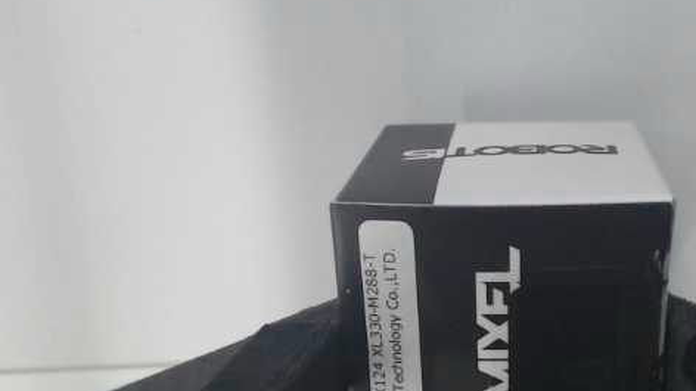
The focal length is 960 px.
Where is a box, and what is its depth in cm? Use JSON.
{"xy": [503, 247], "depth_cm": 13.0}
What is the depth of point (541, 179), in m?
0.14
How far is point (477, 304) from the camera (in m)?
0.13
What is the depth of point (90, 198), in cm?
20.0
